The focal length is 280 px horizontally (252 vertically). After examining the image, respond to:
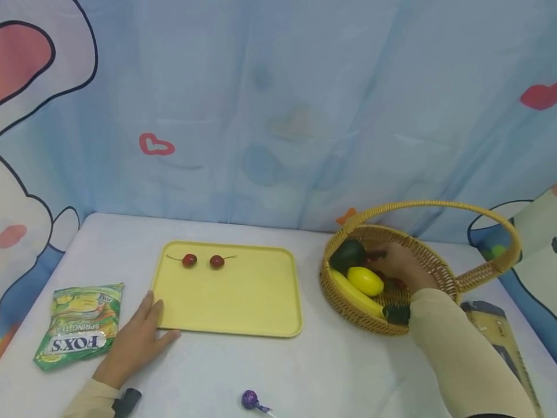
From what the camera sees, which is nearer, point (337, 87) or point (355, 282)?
point (337, 87)

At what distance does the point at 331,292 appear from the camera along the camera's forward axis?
598 millimetres

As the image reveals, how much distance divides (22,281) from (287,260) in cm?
54.6

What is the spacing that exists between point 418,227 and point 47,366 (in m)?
0.834

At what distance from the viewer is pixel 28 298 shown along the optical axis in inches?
18.72

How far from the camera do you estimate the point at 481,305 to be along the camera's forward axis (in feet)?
2.214

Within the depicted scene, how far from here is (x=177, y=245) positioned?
0.647m

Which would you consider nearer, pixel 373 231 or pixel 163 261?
pixel 163 261

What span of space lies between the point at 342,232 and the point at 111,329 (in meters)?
0.468

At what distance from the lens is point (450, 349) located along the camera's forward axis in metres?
0.404

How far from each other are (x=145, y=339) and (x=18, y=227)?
31.6 centimetres

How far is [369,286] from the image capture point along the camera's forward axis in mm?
615

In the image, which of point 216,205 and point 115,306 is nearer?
point 115,306

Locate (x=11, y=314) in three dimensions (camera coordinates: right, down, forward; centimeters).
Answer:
(-48.0, 21.4, 43.9)

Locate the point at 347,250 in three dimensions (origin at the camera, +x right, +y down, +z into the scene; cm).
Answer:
(14.6, 10.1, 65.8)

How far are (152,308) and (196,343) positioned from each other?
0.107 metres

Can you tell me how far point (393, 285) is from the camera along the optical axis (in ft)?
2.288

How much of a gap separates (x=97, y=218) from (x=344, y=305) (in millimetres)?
617

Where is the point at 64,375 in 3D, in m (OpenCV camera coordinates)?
(-0.354, 0.310, 0.419)

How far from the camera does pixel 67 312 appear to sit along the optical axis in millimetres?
461

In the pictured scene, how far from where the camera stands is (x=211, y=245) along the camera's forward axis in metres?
0.666
